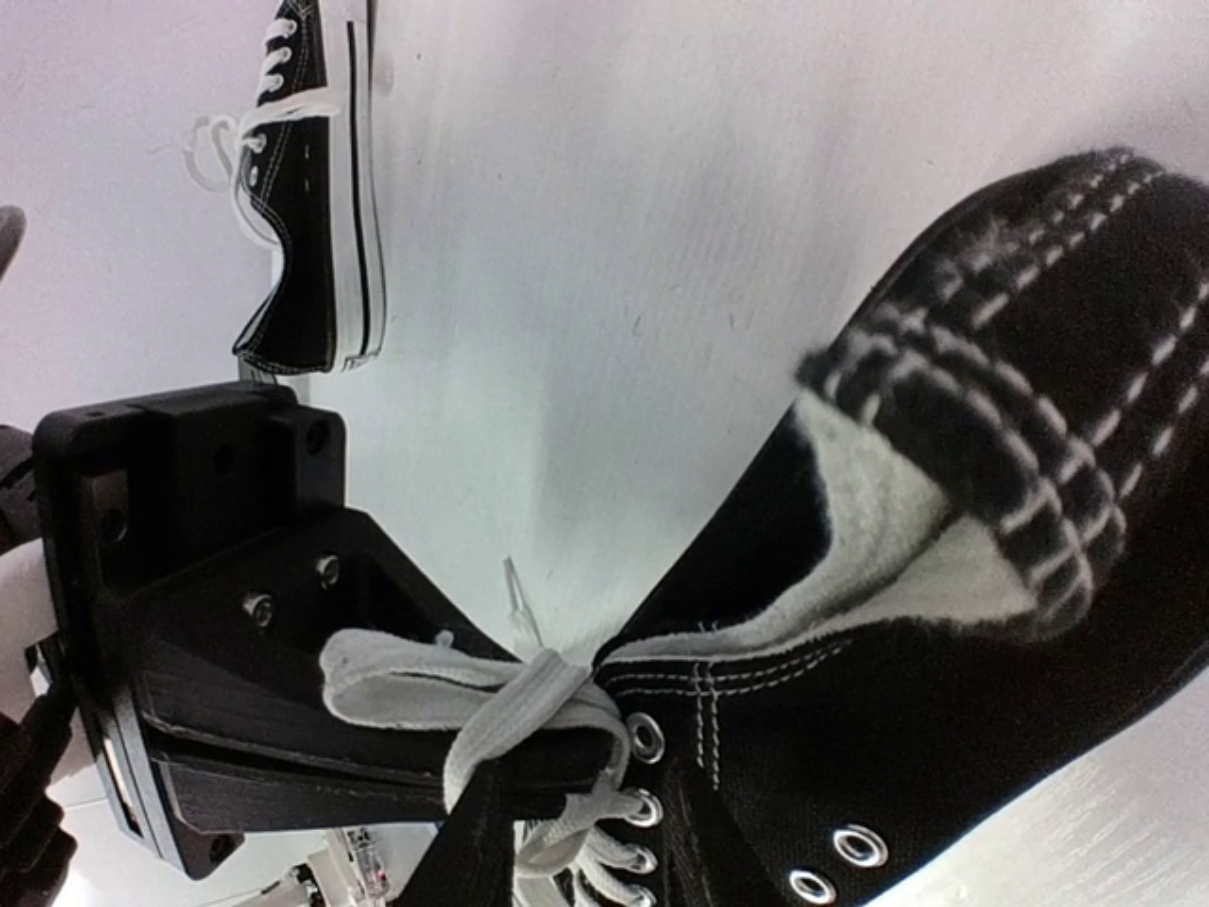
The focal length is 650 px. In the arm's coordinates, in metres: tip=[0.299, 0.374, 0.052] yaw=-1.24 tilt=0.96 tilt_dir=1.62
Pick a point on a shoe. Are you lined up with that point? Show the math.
Shoe: at (299, 178)
Where the gripper would land if lowered vertically: (605, 779)
Offset right in the picture ≈ -0.255 m
Offset up in the picture ≈ 0.138 m
Picture right, in the arm's axes = (cos(yaw), sin(yaw)) = (cos(-1.24), sin(-1.24)) = (0.325, -0.946)
Picture up, in the arm's axes = (-sin(yaw), cos(yaw)) = (0.946, 0.325)
Move = offset right · picture right + offset up · picture up = -0.255 · (0.325, -0.946) + 0.138 · (0.946, 0.325) = (0.048, 0.286) m
Target = tip + move = (0.299, 0.374) + (0.048, 0.286) = (0.347, 0.660) m
Length of the move = √(0.048² + 0.286²) = 0.290 m
Lined up (within 0.02 m)? 0.290 ≥ 0.02, so no
